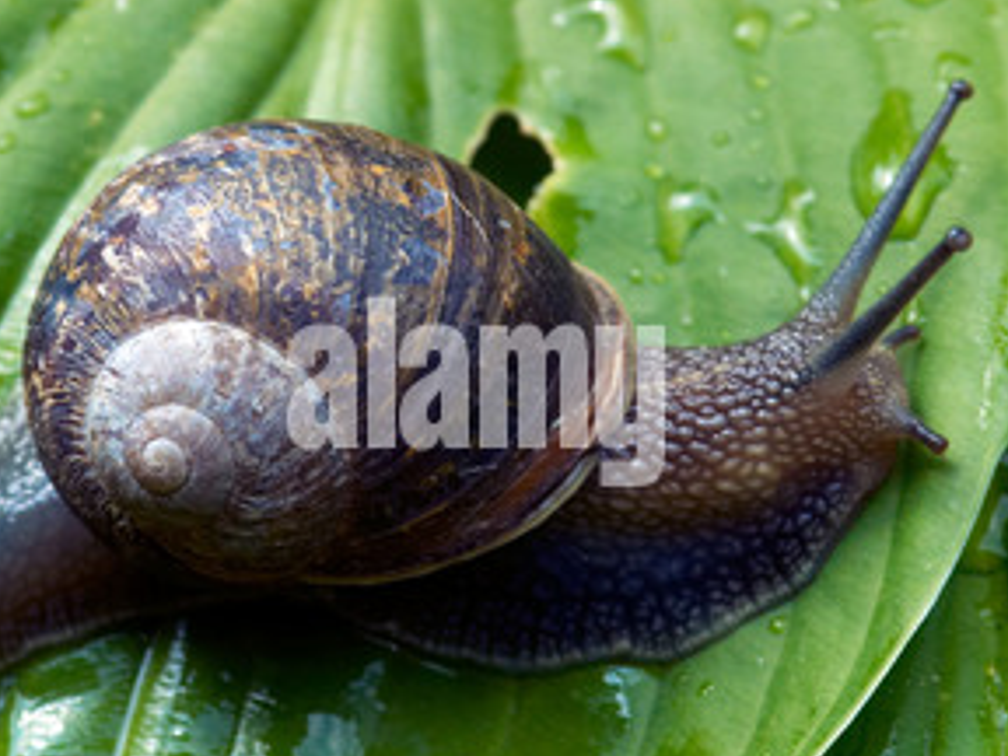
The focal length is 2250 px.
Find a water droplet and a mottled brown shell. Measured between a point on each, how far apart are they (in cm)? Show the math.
Water droplet: pixel (890, 162), depth ≈ 12.9 cm
Mottled brown shell: pixel (236, 320), depth ≈ 11.5 cm
Offset across the image ≈ 3.7 cm
Depth offset = 12.9 - 11.5 = 1.4 cm
Total distance = √(offset across the image² + depth offset²) = √(3.7² + 1.4²) = 4.0 cm
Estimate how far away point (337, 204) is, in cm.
11.7
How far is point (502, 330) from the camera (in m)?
0.12
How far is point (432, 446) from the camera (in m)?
0.12
